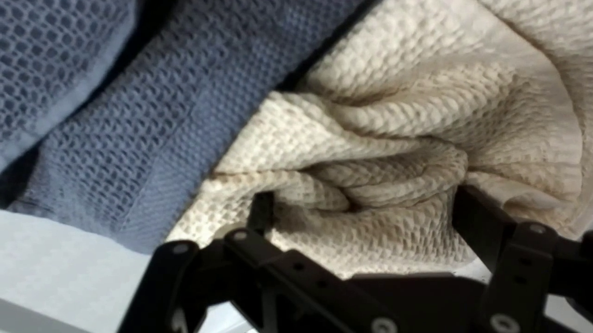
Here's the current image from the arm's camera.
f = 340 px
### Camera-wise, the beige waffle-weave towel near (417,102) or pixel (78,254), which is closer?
Of pixel (78,254) and the beige waffle-weave towel near (417,102), the one nearer the lens is the beige waffle-weave towel near (417,102).

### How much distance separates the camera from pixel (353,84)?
The camera is separated from pixel (353,84) by 4.9 inches.

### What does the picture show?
A black gripper is over a crumpled cream textured cloth, with a blue-grey textured cloth beside it on a pale surface.

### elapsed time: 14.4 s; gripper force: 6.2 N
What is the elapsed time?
14.4 s

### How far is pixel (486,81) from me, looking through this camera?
From the lens, pixel (486,81) is about 4.9 inches away.

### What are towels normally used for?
They are used for drying or wiping things.

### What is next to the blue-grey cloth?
A crumpled cream cloth is next to it.

